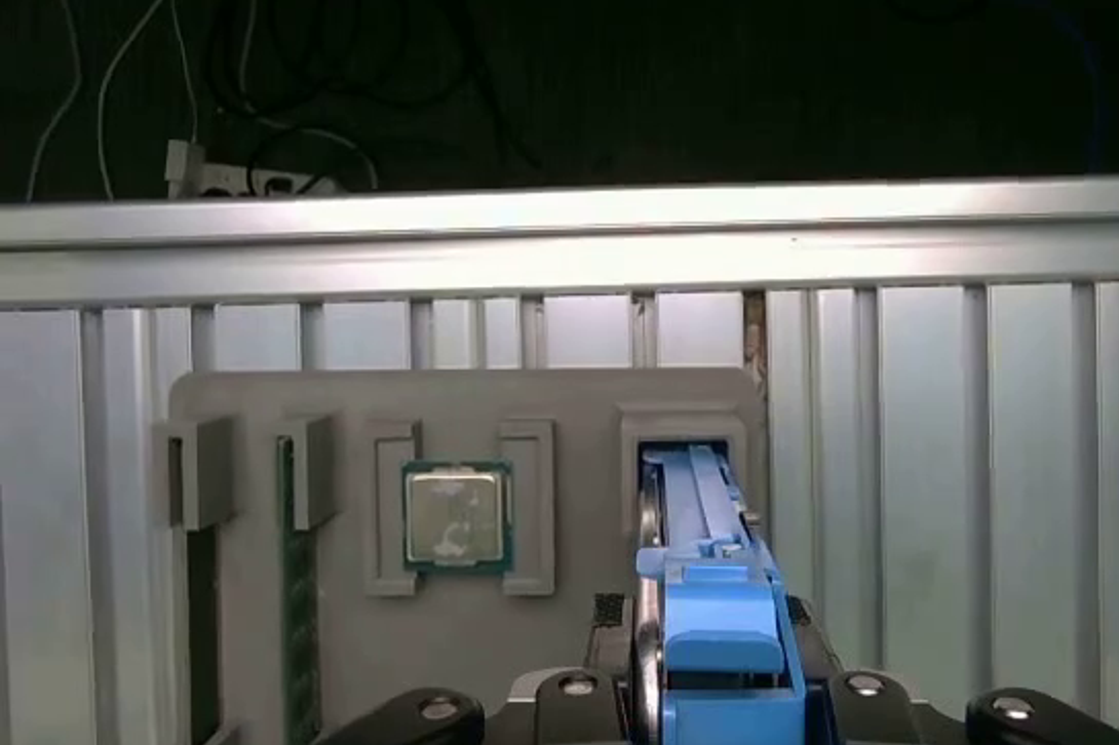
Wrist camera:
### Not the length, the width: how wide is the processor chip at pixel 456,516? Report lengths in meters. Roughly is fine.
About 0.04 m.

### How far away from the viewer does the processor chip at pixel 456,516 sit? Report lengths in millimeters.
About 272 mm.

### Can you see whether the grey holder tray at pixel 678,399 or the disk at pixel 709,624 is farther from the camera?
The grey holder tray.

